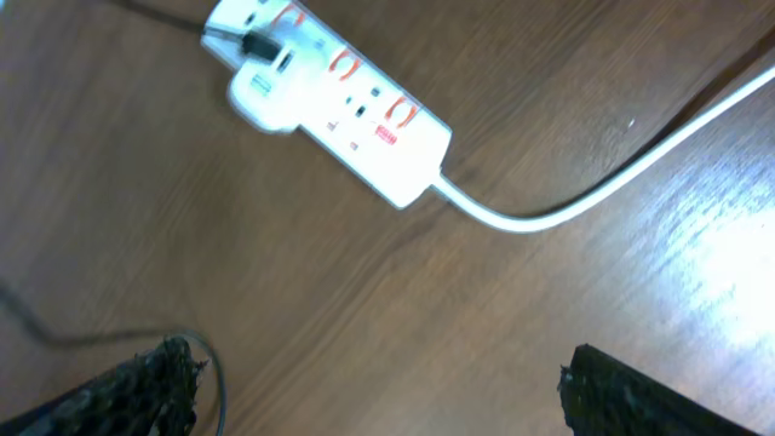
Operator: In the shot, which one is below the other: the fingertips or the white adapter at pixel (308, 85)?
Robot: the fingertips
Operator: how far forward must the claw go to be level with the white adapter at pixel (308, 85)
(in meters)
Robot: 0.211 m
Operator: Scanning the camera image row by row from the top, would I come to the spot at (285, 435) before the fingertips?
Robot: no
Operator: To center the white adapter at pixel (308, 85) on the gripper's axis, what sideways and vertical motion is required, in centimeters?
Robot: left by 5.4 cm, up by 4.1 cm
